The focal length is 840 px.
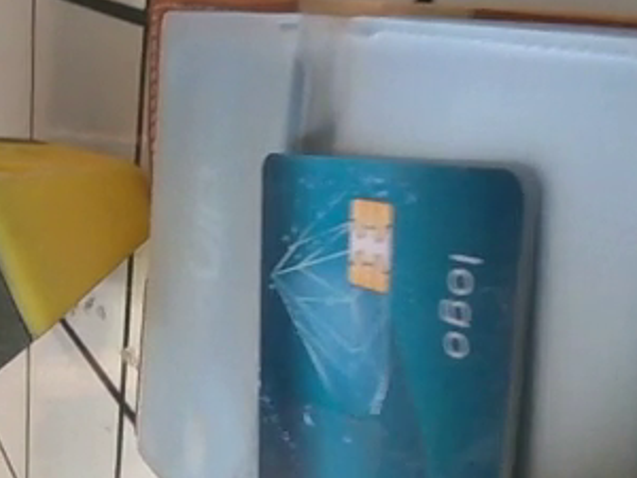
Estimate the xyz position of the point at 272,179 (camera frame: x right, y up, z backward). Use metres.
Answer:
(-0.007, 0.008, -0.122)

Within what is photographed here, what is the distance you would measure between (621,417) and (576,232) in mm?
18

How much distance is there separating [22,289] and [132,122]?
56 millimetres

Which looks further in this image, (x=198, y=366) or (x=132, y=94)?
(x=132, y=94)

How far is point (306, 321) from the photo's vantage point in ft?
0.38

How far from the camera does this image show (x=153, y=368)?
0.17 meters

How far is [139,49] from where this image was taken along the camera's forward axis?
8.01 inches

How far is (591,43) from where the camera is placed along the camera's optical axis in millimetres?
82

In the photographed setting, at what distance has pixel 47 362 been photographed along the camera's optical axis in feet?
0.96

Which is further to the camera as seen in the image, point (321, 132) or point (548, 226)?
point (321, 132)

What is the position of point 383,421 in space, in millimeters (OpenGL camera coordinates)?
(8, -23, -103)

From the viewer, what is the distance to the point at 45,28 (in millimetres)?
269

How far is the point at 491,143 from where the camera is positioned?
9.2cm

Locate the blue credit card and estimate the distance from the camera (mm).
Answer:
(387,459), 103 mm

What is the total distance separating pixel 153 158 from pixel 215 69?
44mm

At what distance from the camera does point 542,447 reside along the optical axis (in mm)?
87

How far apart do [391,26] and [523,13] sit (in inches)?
0.64

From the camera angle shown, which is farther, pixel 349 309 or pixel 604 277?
pixel 349 309
